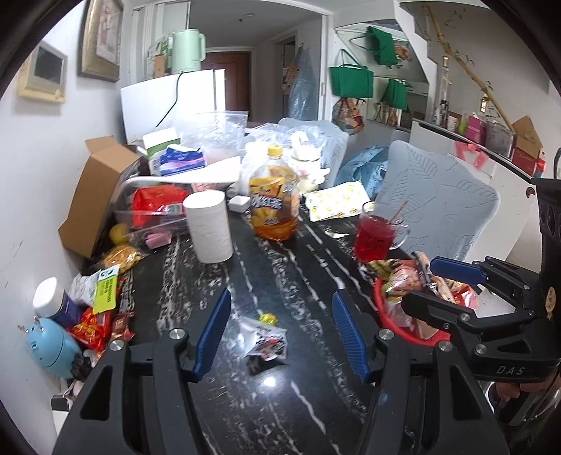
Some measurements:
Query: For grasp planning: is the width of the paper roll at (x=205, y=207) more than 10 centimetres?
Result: no
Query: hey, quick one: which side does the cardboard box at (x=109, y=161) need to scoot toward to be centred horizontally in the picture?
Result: right
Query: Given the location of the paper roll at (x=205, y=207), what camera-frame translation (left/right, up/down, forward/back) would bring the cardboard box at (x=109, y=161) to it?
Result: right 22.7 centimetres, down 10.6 centimetres, forward 1.9 centimetres
